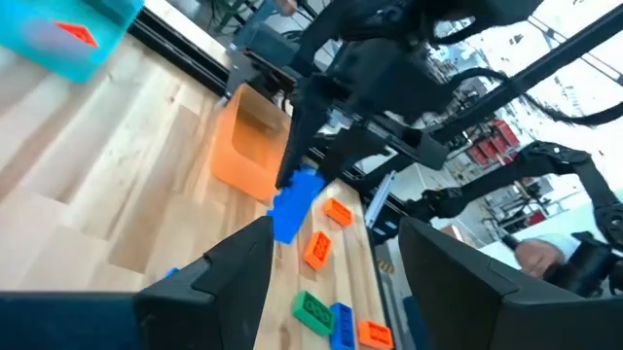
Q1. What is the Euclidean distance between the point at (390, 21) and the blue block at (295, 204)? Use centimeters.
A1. 16.6 centimetres

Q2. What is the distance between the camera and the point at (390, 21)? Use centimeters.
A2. 23.6 centimetres

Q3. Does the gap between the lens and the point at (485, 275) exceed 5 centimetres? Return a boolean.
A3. true

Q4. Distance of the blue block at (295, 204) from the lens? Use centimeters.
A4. 28.2 centimetres

